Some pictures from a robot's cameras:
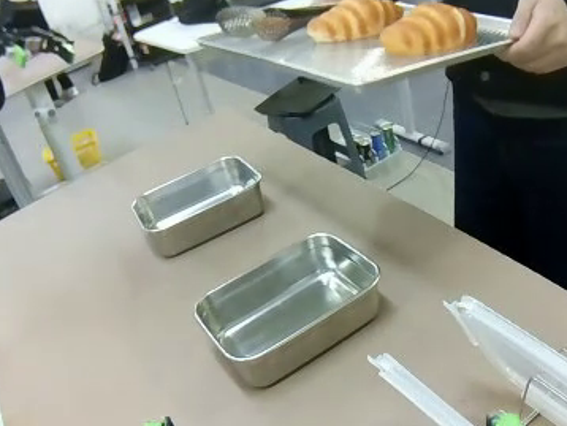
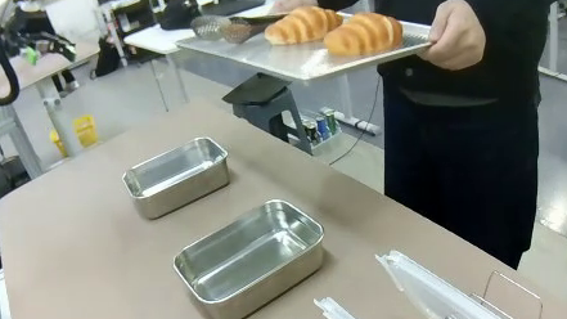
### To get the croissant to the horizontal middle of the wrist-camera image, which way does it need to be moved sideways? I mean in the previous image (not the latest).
Left.

